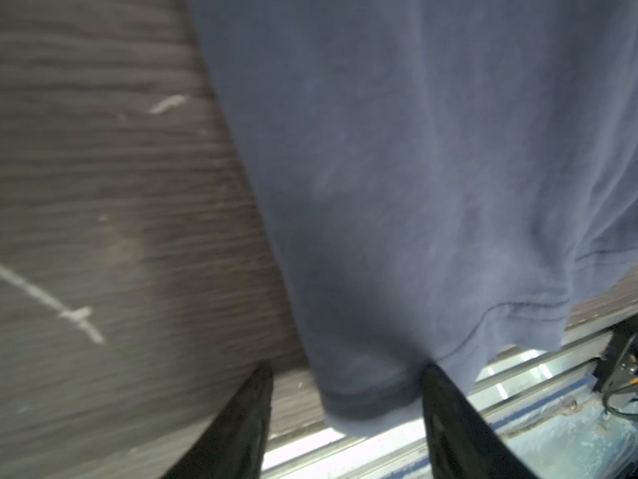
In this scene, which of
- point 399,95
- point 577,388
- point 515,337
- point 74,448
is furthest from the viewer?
point 577,388

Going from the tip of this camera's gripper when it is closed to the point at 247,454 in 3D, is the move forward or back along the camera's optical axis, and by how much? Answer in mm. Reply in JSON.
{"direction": "back", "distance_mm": 22}

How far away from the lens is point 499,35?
6.1 cm

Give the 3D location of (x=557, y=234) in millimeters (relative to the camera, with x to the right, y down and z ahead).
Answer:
(86, -2, 90)

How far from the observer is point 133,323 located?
0.239 ft

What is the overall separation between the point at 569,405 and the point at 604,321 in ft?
0.26

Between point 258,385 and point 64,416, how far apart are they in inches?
1.97

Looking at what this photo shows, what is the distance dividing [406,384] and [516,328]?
64 mm

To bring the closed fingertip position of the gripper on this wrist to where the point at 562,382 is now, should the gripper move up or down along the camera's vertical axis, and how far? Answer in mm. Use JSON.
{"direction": "down", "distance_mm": 55}

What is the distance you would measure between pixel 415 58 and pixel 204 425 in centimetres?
12.0

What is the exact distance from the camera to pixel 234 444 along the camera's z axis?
66 mm

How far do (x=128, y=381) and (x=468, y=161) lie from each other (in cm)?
11.1

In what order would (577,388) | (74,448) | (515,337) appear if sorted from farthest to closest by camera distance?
(577,388) → (515,337) → (74,448)

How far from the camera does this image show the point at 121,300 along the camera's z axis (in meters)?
0.07

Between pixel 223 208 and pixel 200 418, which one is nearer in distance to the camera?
pixel 223 208

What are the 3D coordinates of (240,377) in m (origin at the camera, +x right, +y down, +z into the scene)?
(-0.025, 0.042, 0.091)

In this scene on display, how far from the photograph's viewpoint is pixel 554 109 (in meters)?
0.07

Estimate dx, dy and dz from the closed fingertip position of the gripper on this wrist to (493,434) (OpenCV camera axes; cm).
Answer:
(3.5, -0.4, -3.4)

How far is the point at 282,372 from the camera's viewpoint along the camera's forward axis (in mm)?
97

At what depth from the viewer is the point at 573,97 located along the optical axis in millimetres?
70

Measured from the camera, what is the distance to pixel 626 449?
372 mm

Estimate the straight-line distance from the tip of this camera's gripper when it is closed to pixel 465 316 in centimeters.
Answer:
5.4

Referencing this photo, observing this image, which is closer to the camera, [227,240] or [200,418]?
[227,240]

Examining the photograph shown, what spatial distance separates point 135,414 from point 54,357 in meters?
0.03

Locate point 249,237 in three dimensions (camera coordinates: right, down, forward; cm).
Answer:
(-1.8, -0.1, 7.3)

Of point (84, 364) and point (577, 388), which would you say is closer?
point (84, 364)

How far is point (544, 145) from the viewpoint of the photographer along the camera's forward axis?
0.248 ft
